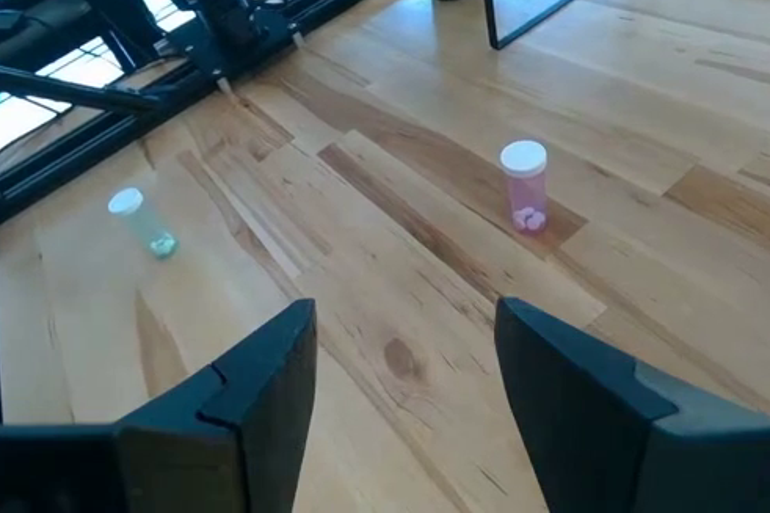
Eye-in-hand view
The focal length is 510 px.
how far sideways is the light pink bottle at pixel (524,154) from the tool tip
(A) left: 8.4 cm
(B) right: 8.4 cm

B

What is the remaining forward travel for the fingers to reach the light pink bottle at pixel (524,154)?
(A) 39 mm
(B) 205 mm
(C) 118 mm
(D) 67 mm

B

